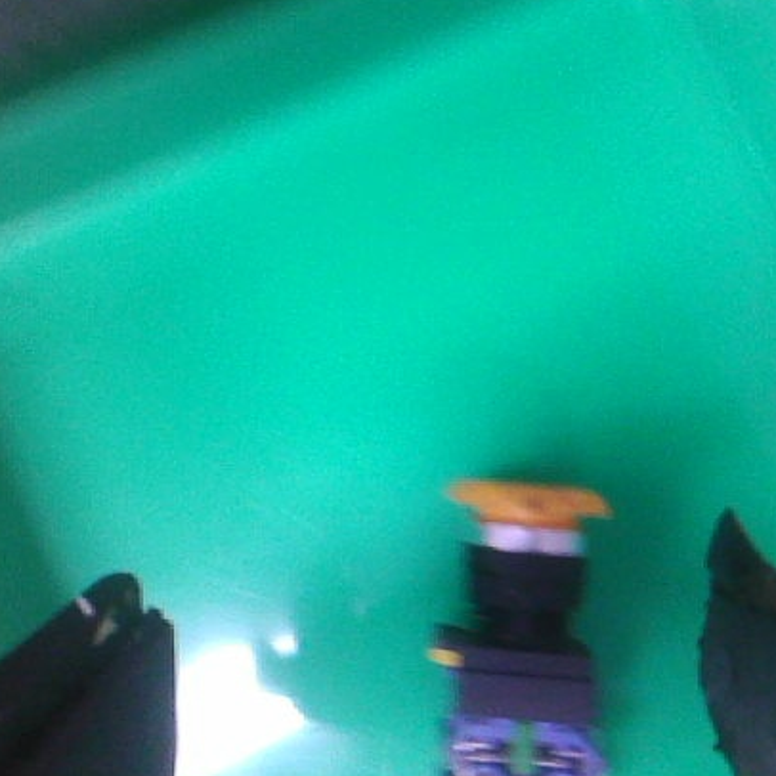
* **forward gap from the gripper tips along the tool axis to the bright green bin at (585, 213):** 0.163 metres.
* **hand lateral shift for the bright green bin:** Right: 0.044 metres.
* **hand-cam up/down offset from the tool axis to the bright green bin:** Up: 0.022 metres.
